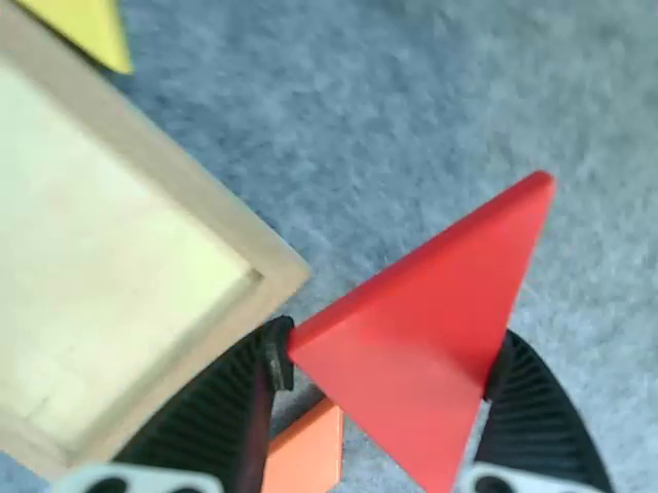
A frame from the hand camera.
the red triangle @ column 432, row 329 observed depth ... 10.4 centimetres.
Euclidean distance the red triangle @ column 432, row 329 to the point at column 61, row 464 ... 14.6 centimetres.
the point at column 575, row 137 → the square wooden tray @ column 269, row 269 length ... 10.4 centimetres.
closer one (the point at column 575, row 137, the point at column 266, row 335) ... The point at column 266, row 335.
